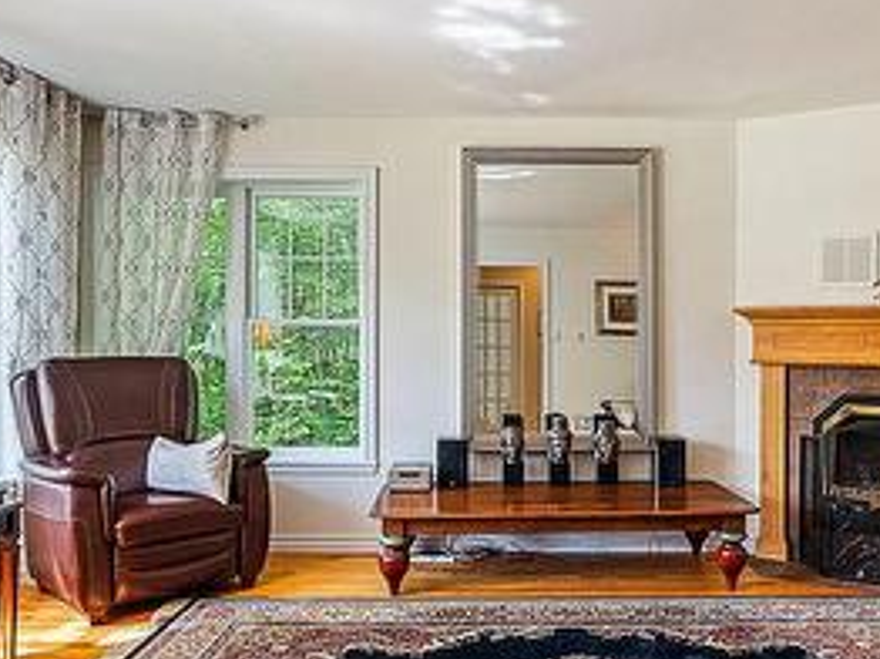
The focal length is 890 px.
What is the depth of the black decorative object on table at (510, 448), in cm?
482.8
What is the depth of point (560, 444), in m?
4.81
